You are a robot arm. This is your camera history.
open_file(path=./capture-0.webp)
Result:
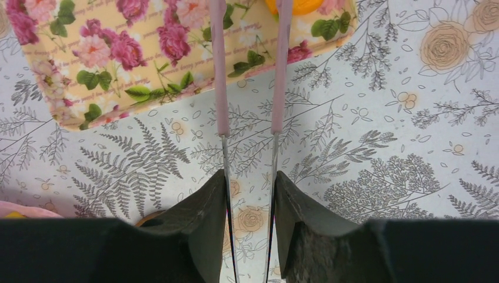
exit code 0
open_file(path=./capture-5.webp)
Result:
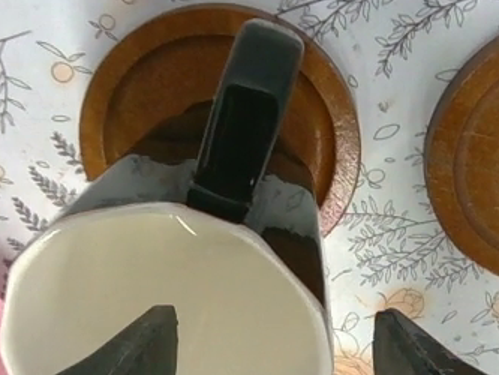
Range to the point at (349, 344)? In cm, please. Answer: around 29.7 centimetres
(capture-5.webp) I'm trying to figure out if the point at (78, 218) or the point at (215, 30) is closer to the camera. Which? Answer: the point at (78, 218)
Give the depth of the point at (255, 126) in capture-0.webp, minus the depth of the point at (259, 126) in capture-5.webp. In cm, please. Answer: 10.4 centimetres
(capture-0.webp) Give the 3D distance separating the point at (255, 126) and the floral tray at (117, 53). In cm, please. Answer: around 14.8 centimetres
